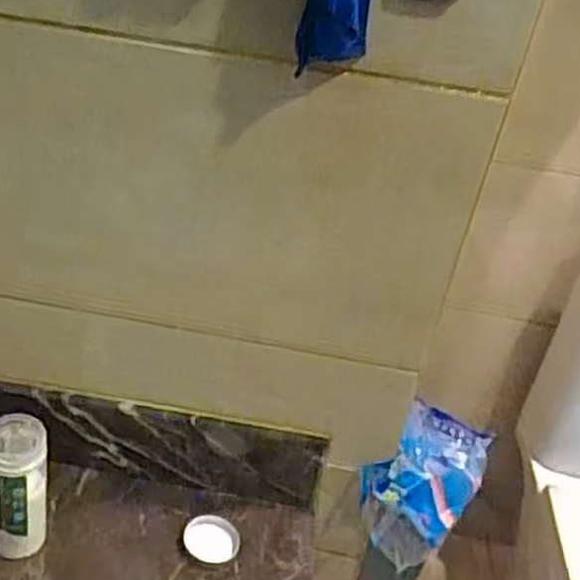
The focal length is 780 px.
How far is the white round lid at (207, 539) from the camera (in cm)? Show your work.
Opposite edges: (181, 539), (240, 539)
Physical size ≈ 6.5 cm
Size in the image = 240 - 181 = 59 px
Distance = focal length × physical size / size in the image = 780 × 6.5 / 59 = 85.9 cm
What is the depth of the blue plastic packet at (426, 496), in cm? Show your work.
Opposite edges: (489, 433), (395, 569)
Physical size ≈ 20.0 cm
Size in the image = √((489 - 395)² + (569 - 433)²) = 165 px
Distance = focal length × physical size / size in the image = 780 × 20.0 / 165 = 94.5 cm
